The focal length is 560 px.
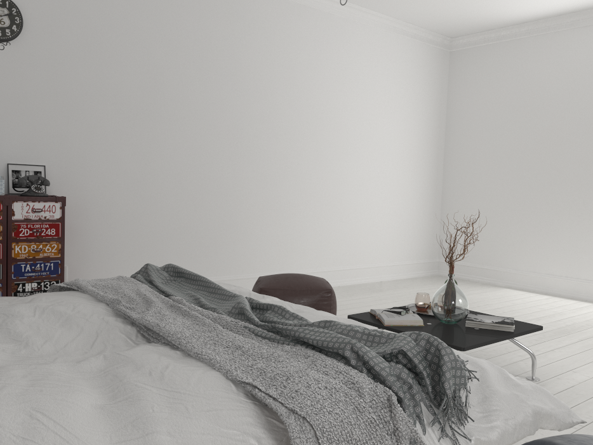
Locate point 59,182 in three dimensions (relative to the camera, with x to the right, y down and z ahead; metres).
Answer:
(-1.78, -0.30, 4.29)

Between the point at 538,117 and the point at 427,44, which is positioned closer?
the point at 538,117

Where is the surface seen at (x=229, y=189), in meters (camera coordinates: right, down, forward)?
(-0.62, -0.31, 5.25)

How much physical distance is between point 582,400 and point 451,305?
32.3 inches

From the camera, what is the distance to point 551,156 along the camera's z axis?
619 cm

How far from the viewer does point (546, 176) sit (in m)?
6.24

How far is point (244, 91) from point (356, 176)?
1693mm

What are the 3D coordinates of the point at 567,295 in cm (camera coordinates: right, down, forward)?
(294, 79, 604)

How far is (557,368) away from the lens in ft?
11.4

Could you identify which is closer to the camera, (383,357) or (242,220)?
(383,357)

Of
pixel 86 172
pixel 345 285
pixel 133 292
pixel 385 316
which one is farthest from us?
pixel 345 285

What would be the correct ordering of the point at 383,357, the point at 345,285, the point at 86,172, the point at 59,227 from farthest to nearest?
1. the point at 345,285
2. the point at 86,172
3. the point at 59,227
4. the point at 383,357

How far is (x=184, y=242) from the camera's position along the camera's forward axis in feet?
16.4

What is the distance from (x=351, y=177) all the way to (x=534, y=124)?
2.18 metres

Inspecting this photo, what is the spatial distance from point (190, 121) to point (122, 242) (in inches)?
47.3

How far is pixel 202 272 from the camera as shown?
16.8 ft

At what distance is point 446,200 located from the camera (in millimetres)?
7271

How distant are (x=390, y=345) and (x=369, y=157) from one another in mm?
4894

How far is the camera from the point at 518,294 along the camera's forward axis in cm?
607

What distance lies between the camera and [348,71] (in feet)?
20.0

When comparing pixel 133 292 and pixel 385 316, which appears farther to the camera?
pixel 385 316

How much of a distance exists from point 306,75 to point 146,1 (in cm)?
175

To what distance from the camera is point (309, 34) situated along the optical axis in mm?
5725
